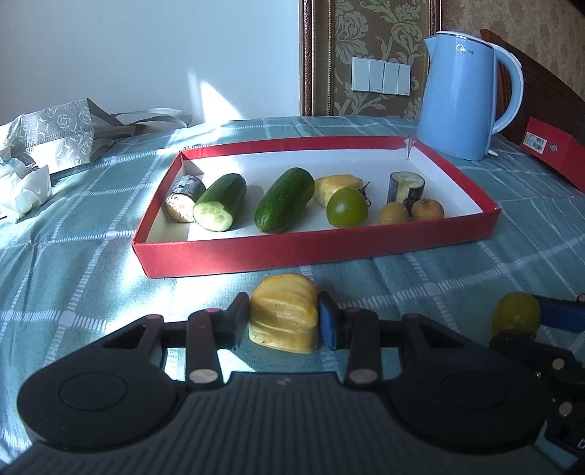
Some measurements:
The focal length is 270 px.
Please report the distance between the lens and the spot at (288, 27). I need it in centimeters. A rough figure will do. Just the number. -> 54
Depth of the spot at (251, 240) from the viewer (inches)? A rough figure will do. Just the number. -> 7
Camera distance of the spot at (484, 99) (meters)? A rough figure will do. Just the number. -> 0.34
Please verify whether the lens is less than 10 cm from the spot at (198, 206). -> Nope
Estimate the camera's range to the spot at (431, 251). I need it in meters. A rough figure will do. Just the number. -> 0.21
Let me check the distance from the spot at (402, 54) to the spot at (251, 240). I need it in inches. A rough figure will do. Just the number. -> 27
